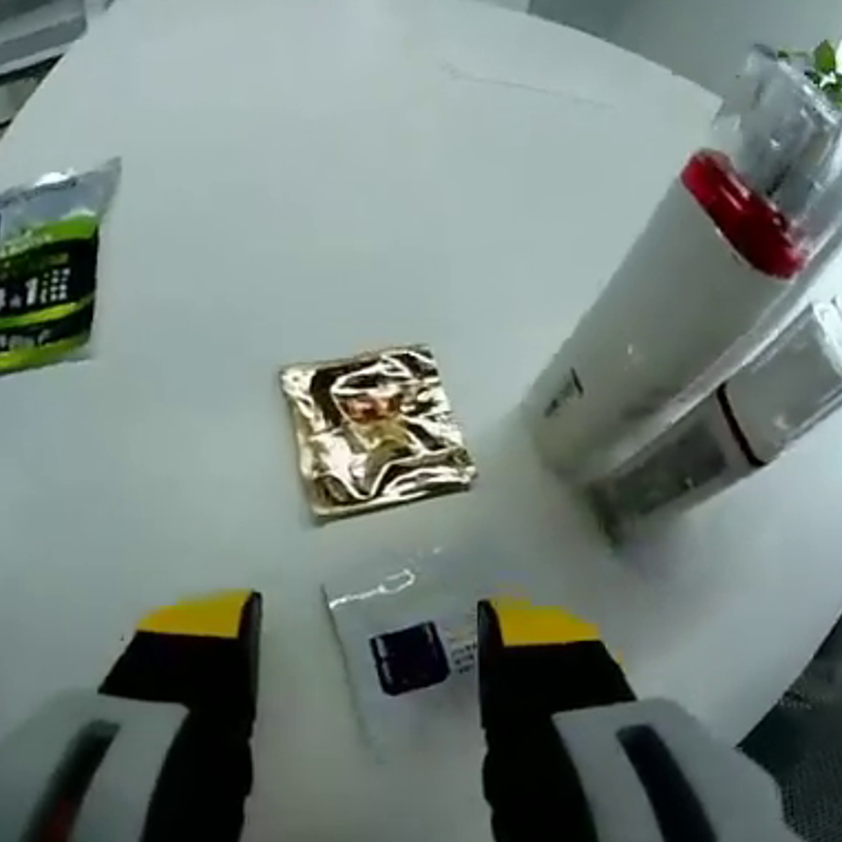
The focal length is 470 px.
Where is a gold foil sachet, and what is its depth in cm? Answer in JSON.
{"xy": [381, 443], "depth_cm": 17.5}
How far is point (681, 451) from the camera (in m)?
0.122
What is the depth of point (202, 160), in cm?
25.8
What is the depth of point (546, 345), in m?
0.215
